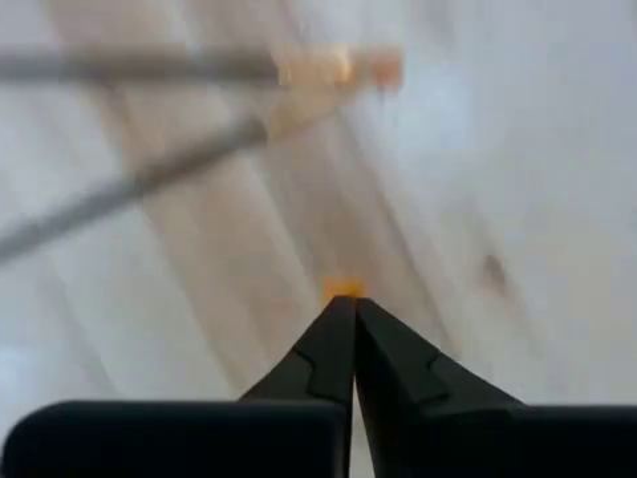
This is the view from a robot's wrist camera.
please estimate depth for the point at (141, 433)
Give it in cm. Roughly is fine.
3 cm
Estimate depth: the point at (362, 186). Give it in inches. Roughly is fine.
6 in
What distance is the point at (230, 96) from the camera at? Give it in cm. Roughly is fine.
15 cm
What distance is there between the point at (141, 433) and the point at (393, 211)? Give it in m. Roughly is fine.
0.12 m
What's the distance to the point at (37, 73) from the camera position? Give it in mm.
150 mm
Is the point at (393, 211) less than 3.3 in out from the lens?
no
